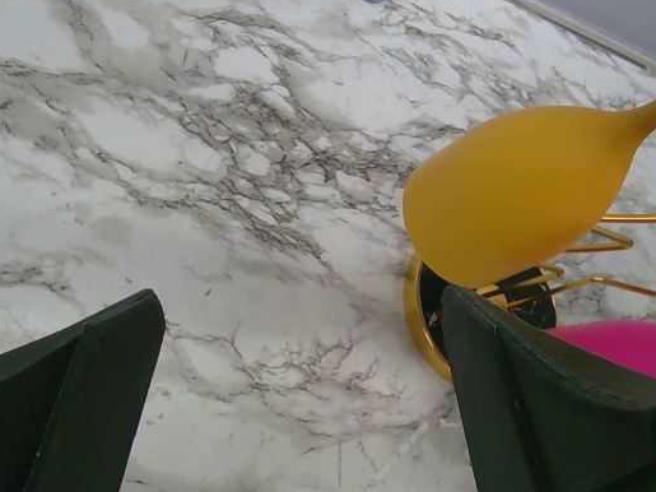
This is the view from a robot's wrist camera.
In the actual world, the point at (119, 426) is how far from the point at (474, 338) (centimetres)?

Approx. 8.6 centimetres

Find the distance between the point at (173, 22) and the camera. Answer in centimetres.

Approx. 42.7 centimetres

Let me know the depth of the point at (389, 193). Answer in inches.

Approx. 18.1 inches

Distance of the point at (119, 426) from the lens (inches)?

Approx. 4.6 inches

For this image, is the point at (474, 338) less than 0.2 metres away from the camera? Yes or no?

Yes

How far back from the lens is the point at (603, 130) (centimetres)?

Approx. 20.4 centimetres

